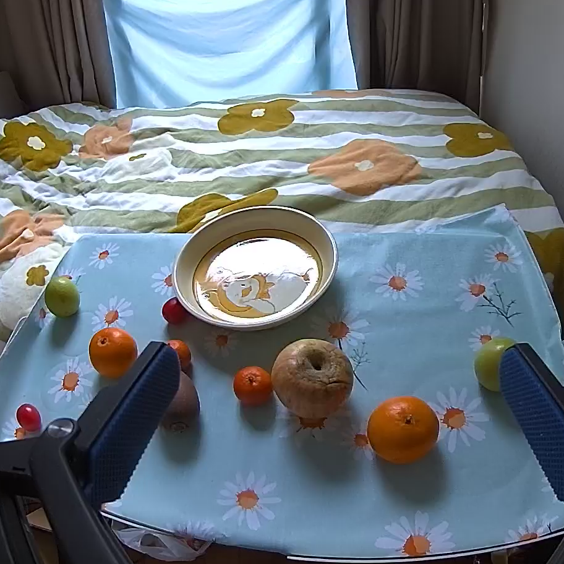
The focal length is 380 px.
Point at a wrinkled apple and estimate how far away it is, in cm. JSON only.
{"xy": [313, 378], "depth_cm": 29.7}
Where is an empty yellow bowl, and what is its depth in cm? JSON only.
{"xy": [187, 250], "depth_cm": 46.1}
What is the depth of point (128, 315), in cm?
42.0
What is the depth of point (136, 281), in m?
0.46
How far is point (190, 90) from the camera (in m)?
1.57
